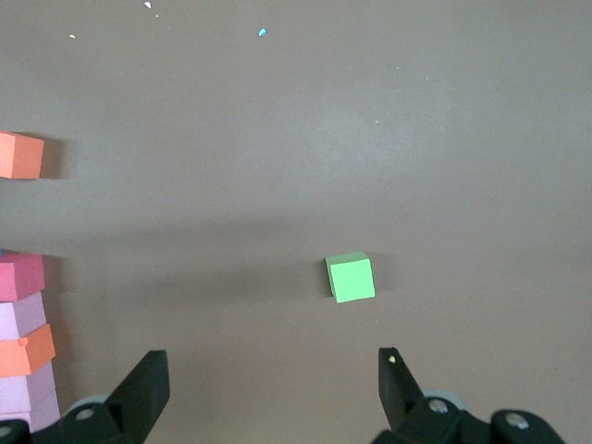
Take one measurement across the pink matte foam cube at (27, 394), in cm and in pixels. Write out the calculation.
Physical size ≈ 5.9 cm
Endpoints: (21, 375), (32, 409)
Apparent size = √((32 - 21)² + (409 - 375)²) = 36 px
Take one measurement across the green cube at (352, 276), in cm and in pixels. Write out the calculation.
Physical size ≈ 6.2 cm
Endpoints: (330, 280), (371, 273)
Apparent size = √((371 - 330)² + (280 - 273)²) = 42 px
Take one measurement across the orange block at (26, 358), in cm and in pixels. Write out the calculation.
Physical size ≈ 5.6 cm
Endpoints: (20, 339), (32, 372)
Apparent size = √((32 - 20)² + (372 - 339)²) = 35 px
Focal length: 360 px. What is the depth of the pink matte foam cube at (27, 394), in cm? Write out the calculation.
Distance from the camera = focal length · physical size / apparent size = 360 · 5.9 / 36 = 59.0 cm
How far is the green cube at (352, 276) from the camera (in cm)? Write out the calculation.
Distance from the camera = focal length · physical size / apparent size = 360 · 6.2 / 42 = 53.1 cm
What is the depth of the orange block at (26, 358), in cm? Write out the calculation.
Distance from the camera = focal length · physical size / apparent size = 360 · 5.6 / 35 = 57.6 cm
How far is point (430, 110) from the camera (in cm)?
56.3
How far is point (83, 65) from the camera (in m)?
0.551
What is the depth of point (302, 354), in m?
0.612
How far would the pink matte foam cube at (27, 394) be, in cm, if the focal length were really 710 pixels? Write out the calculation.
Distance from the camera = focal length · physical size / apparent size = 710 · 5.9 / 36 = 116.4 cm
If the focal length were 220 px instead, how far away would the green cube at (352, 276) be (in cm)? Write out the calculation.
Distance from the camera = focal length · physical size / apparent size = 220 · 6.2 / 42 = 32.5 cm
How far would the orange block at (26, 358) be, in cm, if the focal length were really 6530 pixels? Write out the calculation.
Distance from the camera = focal length · physical size / apparent size = 6530 · 5.6 / 35 = 1044.8 cm
